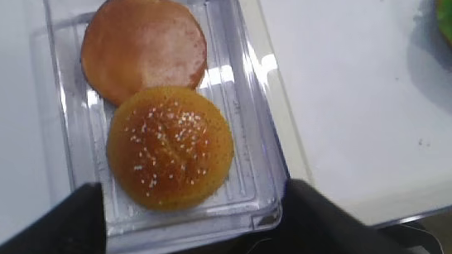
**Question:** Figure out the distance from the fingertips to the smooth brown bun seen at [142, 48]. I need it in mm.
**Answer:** 208 mm.

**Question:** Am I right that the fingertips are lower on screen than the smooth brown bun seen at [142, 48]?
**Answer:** Yes.

